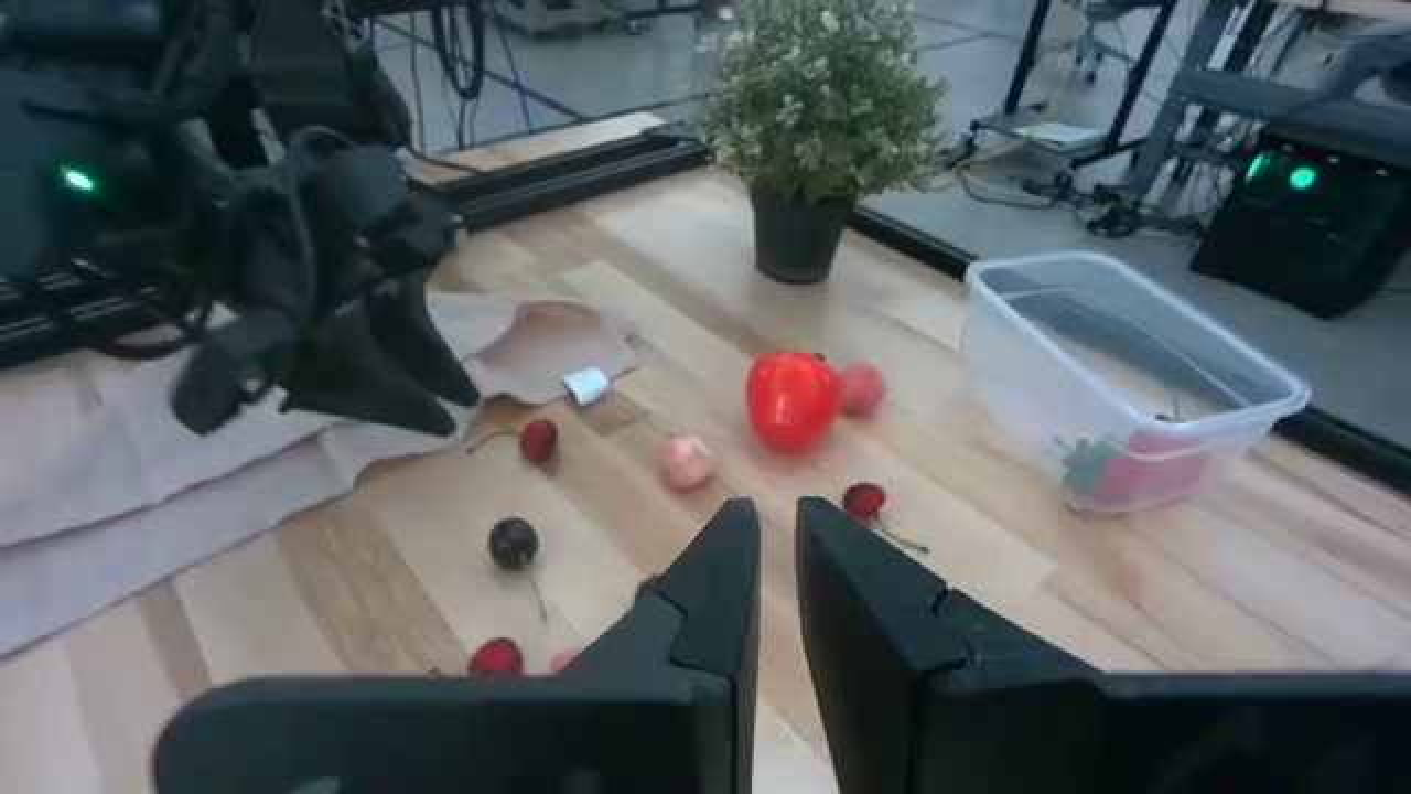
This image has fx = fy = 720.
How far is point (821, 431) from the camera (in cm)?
42.7
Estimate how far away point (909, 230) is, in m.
0.654
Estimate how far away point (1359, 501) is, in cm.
43.3
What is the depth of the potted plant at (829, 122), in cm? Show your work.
Real span ≈ 15.0 cm
Endpoints: (727, 167), (931, 79)
Apparent span = √((931 - 727)² + (167 - 79)²) = 222 px
Depth = focal length × real span / apparent span = 720 × 15.0 / 222 = 48.6 cm
